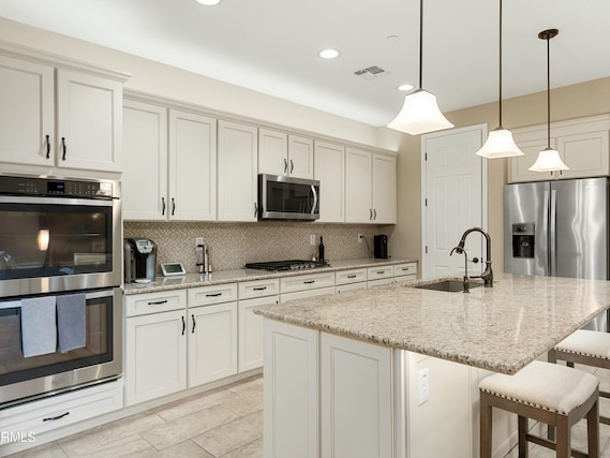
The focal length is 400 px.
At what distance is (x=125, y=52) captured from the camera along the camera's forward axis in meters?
3.39

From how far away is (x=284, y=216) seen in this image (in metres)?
4.14

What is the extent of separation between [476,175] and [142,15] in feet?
12.7

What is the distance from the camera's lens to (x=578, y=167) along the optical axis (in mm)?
4081

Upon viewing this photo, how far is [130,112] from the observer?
310cm

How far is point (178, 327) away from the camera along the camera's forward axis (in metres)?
3.07

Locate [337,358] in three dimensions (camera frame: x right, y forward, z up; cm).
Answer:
(14, 170, -55)

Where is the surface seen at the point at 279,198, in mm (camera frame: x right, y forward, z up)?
(-263, 4107, 307)

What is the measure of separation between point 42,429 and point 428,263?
441 centimetres

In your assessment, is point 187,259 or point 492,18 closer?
point 492,18

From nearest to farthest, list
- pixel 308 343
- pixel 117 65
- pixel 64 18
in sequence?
1. pixel 308 343
2. pixel 64 18
3. pixel 117 65

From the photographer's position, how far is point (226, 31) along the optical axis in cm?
306

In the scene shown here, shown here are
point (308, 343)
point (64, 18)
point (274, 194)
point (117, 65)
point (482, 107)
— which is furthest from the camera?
point (482, 107)

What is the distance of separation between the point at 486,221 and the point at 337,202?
1.76 meters

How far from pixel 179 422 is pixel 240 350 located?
822 millimetres

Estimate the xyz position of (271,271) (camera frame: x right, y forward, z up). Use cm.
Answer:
(-32, 386, -41)

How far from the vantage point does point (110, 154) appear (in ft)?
8.99

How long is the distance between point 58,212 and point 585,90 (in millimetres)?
4796

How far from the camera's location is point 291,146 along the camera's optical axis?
430 cm

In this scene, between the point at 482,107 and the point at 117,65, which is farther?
the point at 482,107

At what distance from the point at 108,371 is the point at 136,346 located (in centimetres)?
23

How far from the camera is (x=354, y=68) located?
3.77 metres
